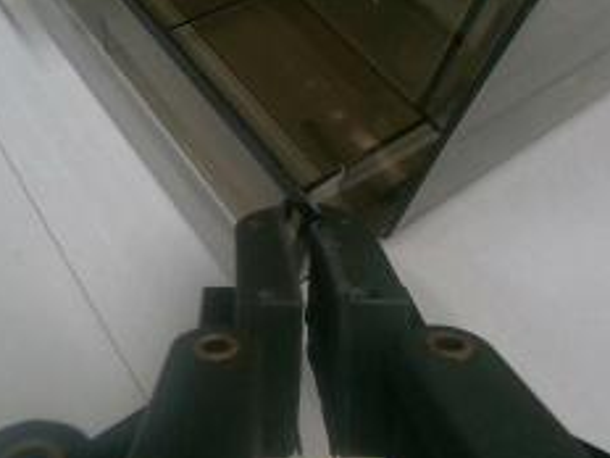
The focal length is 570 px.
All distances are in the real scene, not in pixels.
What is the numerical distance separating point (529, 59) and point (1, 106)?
0.120 metres

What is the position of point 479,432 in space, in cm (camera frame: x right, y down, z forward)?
(1.6, 1.9, 5.5)

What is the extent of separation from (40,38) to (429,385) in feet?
0.461

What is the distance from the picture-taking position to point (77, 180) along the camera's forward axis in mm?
130

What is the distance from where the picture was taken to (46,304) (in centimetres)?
11.5

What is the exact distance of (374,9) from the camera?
0.102 metres

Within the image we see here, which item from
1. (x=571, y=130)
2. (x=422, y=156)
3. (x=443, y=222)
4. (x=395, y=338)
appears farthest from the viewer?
(x=571, y=130)

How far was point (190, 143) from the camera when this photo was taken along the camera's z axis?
0.134 m

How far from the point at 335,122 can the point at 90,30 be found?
72 millimetres

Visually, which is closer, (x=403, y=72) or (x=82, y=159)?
(x=403, y=72)

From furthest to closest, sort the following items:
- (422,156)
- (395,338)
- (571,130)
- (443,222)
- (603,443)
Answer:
1. (571,130)
2. (443,222)
3. (603,443)
4. (422,156)
5. (395,338)

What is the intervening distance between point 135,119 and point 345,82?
0.183 ft

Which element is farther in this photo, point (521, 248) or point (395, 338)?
point (521, 248)

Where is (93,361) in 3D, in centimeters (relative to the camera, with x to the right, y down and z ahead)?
(-4.3, 2.7, 11.1)

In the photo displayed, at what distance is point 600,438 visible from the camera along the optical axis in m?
0.122

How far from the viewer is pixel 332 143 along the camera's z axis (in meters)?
0.139

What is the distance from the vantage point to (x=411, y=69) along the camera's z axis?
102 millimetres

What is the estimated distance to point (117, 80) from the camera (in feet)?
0.480

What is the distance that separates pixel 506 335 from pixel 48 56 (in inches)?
5.25

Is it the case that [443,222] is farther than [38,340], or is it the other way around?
[443,222]

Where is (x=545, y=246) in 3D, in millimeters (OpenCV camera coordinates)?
(57, 4, 143)

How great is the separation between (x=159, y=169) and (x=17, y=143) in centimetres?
3.5

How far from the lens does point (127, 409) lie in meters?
0.108
